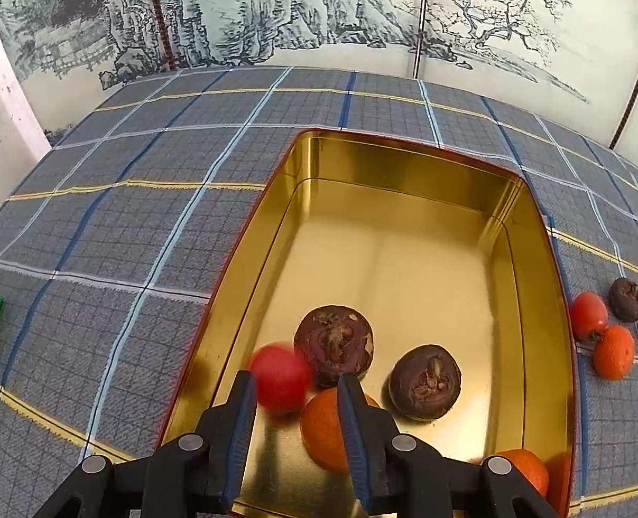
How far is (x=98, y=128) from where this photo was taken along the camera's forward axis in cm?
36.9

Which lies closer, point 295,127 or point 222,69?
point 295,127

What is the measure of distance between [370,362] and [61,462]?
194 mm

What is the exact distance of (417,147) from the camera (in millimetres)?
221

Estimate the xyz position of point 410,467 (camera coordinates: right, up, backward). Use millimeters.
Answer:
(22, -48, -62)

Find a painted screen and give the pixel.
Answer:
(241, 2)

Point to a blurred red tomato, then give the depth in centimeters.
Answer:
[280, 376], 13.4 centimeters

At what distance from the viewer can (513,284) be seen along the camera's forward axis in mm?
204

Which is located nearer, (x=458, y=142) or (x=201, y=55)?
(x=458, y=142)

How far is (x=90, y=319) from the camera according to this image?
0.180m

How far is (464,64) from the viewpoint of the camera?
1.648 ft

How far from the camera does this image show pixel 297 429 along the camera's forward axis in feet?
0.478

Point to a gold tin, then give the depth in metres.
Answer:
(399, 171), 0.239 metres

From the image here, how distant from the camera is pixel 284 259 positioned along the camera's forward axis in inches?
8.32

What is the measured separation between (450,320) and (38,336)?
0.947 ft

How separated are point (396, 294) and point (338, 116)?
23.7 centimetres

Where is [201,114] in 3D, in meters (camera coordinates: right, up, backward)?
(-0.141, 0.183, -0.355)

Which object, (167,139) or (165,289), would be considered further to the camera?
(167,139)

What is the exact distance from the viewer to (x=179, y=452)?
6.3 cm

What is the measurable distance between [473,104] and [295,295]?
410 mm
